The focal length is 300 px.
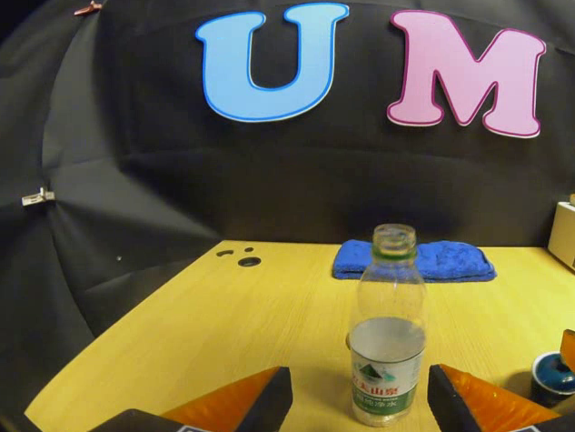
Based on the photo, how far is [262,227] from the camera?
2.293ft

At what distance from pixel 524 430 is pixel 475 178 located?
61.5 cm

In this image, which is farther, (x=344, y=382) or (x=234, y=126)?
(x=234, y=126)

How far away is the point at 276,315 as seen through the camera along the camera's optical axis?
1.461 feet

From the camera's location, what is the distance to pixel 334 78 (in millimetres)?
513

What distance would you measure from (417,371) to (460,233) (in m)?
0.52

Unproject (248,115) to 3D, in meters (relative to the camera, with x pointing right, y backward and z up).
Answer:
(-0.091, -0.575, 0.235)

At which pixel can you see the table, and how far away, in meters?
(217, 335), 0.403 meters

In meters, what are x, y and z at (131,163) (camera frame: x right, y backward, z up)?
(-0.420, -0.677, 0.160)

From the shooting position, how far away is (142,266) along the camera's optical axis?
0.71 meters

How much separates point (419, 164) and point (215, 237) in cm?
52.5

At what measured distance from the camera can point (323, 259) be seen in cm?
62.8

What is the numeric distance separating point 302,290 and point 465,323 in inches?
11.37

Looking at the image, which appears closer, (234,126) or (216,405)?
(216,405)

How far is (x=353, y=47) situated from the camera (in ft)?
1.56

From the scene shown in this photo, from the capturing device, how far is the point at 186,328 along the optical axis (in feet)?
1.37

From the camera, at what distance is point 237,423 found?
0.09 m

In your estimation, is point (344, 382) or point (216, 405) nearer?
point (216, 405)
